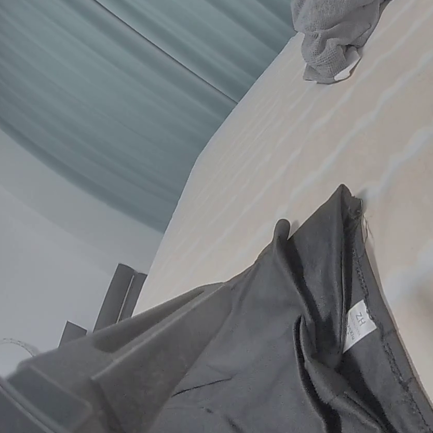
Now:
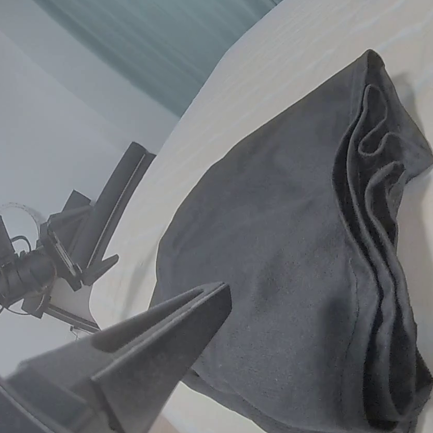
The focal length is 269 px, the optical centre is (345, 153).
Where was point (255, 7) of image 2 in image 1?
[216, 109]
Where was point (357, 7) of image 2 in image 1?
[311, 102]
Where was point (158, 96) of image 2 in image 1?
[137, 213]
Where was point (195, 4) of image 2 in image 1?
[158, 117]
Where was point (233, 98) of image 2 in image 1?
[213, 211]
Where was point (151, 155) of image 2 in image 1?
[141, 274]
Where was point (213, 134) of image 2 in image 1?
[200, 253]
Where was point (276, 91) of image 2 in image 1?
[253, 202]
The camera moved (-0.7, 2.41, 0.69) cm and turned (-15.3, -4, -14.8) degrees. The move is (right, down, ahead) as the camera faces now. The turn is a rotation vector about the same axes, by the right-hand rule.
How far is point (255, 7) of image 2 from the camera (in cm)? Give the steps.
Match in image 1: (216, 109)
Lens distortion: too large to triangulate
Estimated depth ≈ 152.5 cm
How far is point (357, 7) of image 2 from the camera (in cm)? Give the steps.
Match in image 1: (311, 102)
Lens distortion: too large to triangulate
Estimated depth ≈ 36.3 cm
